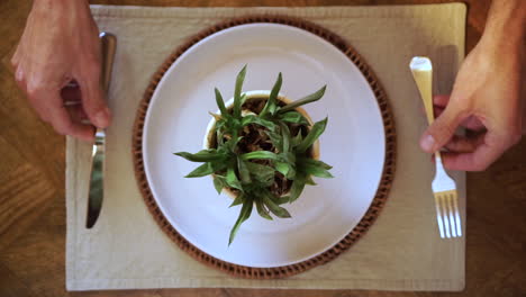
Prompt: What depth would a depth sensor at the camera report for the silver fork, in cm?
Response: 75.4

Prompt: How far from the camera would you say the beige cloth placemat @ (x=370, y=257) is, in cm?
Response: 77.1

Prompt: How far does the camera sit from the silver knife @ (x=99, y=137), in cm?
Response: 77.3

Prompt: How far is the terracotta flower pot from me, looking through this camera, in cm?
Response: 68.6

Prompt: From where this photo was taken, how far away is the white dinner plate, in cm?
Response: 75.1

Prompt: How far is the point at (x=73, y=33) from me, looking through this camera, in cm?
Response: 73.2

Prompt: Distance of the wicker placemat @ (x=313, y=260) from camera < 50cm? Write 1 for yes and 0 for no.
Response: 0

